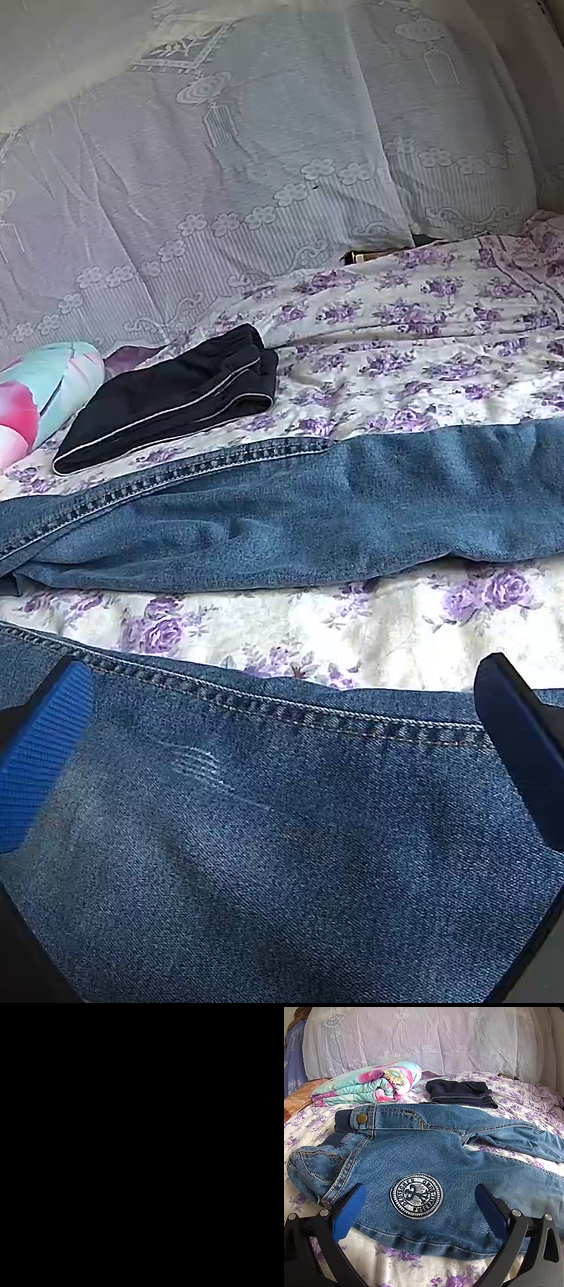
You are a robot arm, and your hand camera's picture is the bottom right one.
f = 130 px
Weighing the surface at <464, 1213> against the folded floral quilt near <370, 1087> for camera distance, the nearer is the surface at <464, 1213>.
Measured in 3D, the distance from the surface at <398, 1153> to the folded floral quilt near <370, 1087> is 34.6 cm.
Measured point to point, the surface at <319, 1159> and the surface at <469, 1209> are 16.6 cm apart.
The segment joining the surface at <392, 1148> and the surface at <312, 1127> has a length of 28.6 cm.
Of the surface at <469, 1209> and the surface at <322, 1125>, the one sitting further away is the surface at <322, 1125>.
When the surface at <392, 1148> and the surface at <312, 1127> are compared by distance to the camera, the closer is the surface at <392, 1148>.
In this image, the depth of the surface at <319, 1159> is roughly 10.8 cm.
The picture puts the surface at <398, 1153> at a depth of 14.1 cm.
